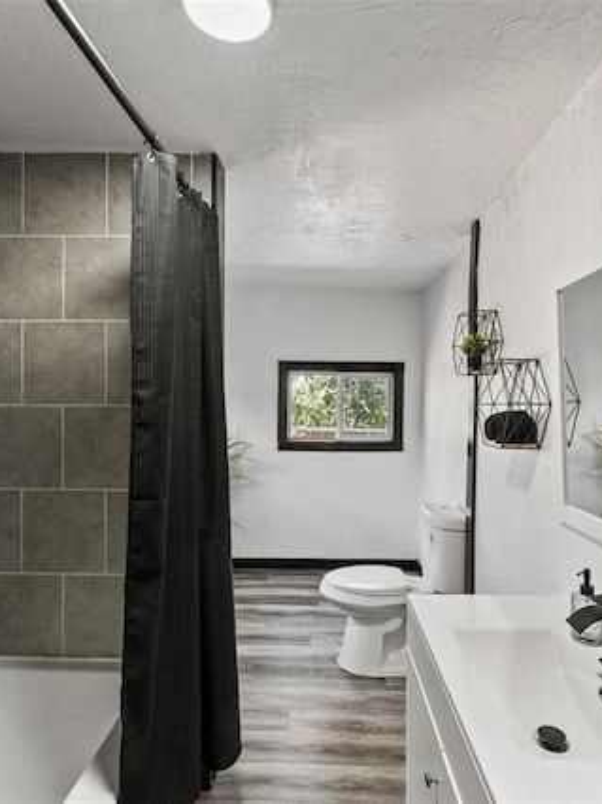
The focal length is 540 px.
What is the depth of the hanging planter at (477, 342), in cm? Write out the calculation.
Edges: (480, 308), (480, 374)
Real size ~ 29.1 cm
Size in the image = 374 - 308 = 66 px
Distance = focal length * real size / size in the image = 540 * 29.1 / 66 = 238.1 cm
